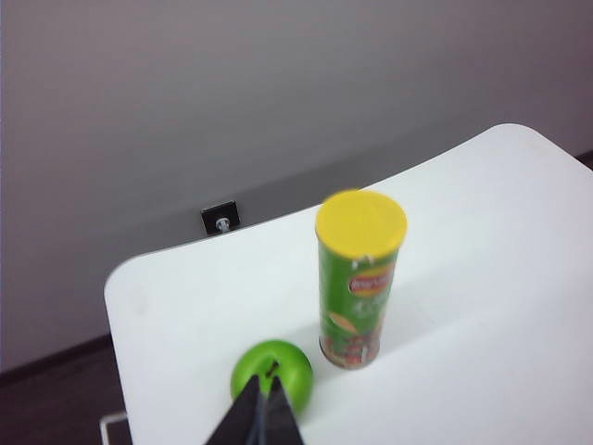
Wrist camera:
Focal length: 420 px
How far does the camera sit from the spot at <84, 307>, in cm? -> 107.1 cm
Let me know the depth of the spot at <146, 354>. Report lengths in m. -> 0.477 m
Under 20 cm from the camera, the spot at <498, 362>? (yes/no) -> No
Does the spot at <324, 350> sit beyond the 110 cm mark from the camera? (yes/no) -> No
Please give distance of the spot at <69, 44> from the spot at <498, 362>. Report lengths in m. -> 0.736 m
